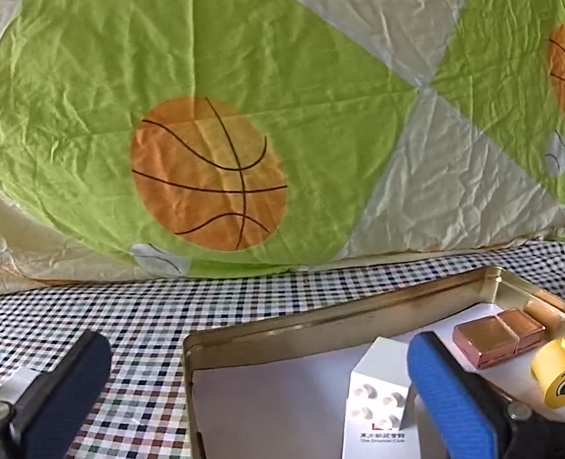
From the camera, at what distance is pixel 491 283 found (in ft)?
0.99

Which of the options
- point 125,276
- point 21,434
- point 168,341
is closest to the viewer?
point 21,434

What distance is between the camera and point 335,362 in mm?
257

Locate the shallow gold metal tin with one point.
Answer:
[326,319]

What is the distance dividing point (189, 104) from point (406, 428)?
12.65 inches

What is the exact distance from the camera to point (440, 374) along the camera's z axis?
90 mm

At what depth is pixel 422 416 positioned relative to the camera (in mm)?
200

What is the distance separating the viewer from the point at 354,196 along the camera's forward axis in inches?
15.05

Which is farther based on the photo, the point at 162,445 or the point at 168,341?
the point at 168,341

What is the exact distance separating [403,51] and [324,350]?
316mm

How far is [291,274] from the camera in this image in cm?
43.0

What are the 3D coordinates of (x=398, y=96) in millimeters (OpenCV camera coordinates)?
(128, -144, 359)

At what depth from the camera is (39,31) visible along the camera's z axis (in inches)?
10.56

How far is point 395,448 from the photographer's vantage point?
0.494 ft

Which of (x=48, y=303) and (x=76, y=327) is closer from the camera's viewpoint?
(x=76, y=327)

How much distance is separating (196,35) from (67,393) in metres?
0.33

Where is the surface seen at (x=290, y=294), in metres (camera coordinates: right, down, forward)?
(0.009, 0.071, 0.387)

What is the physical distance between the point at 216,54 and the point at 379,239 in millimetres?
269

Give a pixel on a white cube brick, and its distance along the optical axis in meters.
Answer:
[376,389], 0.165 meters

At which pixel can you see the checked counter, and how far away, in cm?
(128, 336), 30.9 cm
